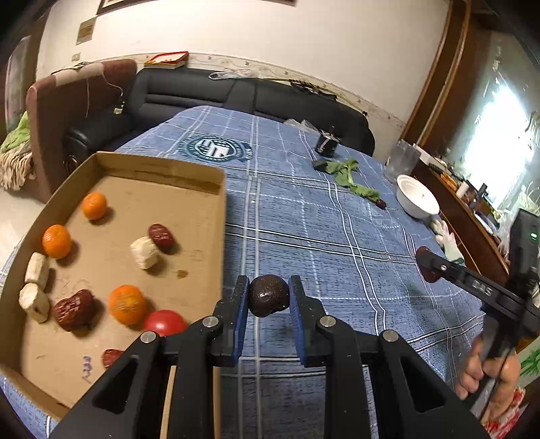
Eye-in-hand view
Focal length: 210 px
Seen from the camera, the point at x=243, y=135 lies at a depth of 48.5 centimetres.
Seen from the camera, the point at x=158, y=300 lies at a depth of 15.2 centimetres.
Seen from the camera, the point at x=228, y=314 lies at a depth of 8.4 centimetres.
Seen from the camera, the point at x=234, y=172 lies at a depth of 33.9 centimetres.
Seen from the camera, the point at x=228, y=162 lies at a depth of 35.8 centimetres.
